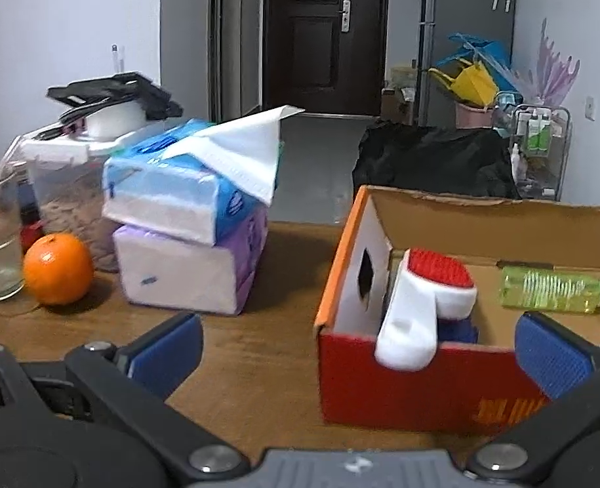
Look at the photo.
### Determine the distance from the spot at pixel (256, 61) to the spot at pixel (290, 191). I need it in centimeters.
223 centimeters

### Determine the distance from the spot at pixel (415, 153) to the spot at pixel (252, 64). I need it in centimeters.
334 centimeters

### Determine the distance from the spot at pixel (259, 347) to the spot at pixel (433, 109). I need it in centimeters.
281 centimeters

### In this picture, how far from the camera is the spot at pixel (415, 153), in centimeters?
149 centimeters

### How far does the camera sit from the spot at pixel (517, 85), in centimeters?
206 centimeters

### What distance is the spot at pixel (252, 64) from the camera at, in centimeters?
440 centimeters

